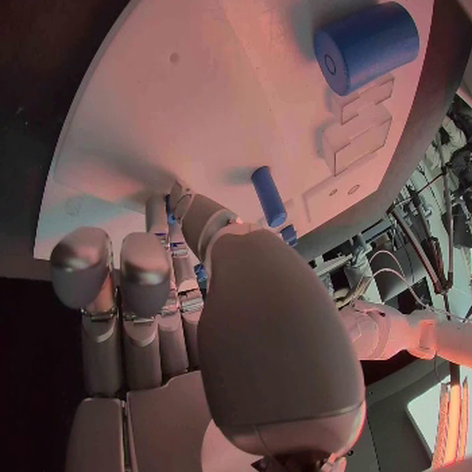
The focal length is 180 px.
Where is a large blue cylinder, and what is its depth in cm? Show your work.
Pixel: (274, 209)
Endpoints: (259, 169), (279, 223)
Size in the image = √((279 − 259)² + (223 − 169)²) = 58 px
Physical size ≈ 3.9 cm
Depth = focal length × physical size ÷ size in the image = 180 × 3.9 ÷ 58 = 12.1 cm
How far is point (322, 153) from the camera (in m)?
0.15
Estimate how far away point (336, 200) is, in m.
0.25
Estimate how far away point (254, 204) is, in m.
0.18
